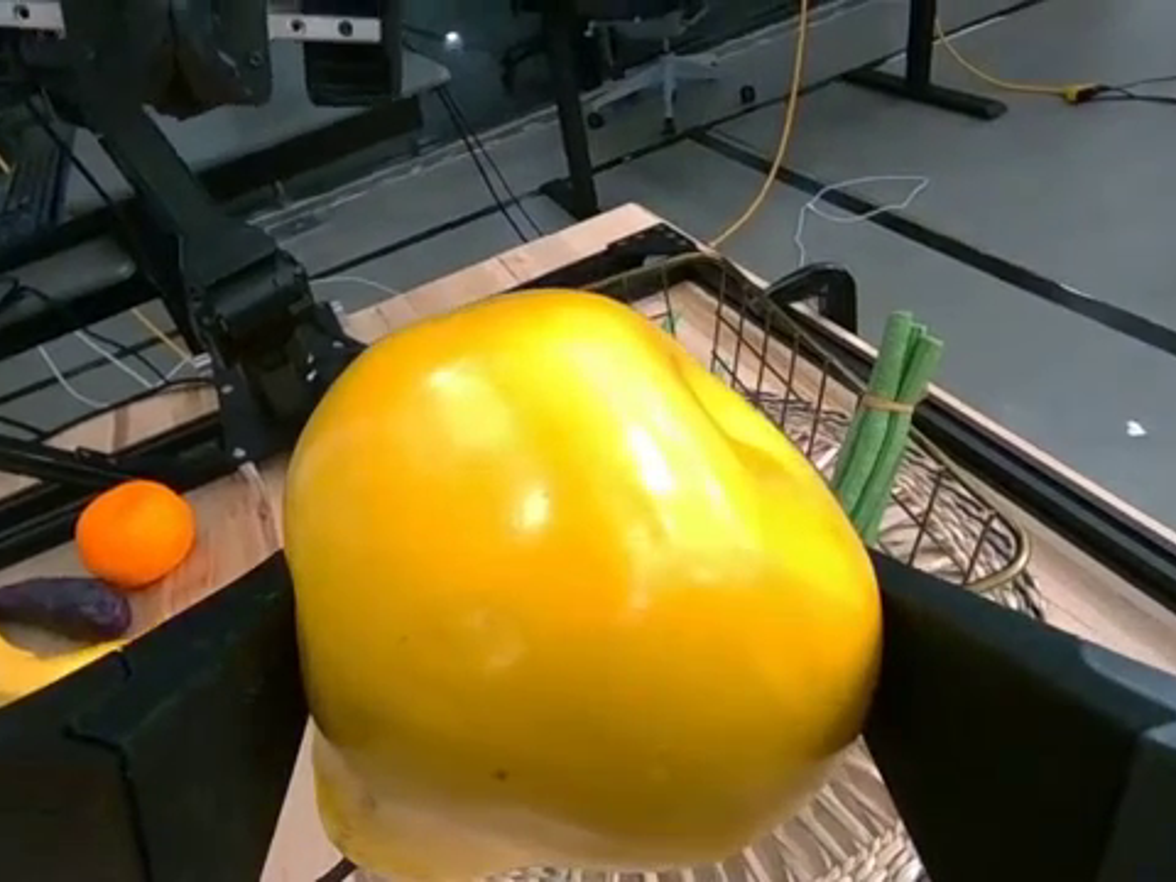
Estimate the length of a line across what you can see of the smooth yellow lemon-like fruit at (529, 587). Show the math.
Physical size: about 6.2 cm
Edge pixels: (296, 615), (863, 548)
Size in the image = sqrt((863 - 296)^2 + (615 - 548)^2) = 571 px
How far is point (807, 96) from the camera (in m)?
3.135
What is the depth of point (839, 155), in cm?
268.3
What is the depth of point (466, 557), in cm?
7.7
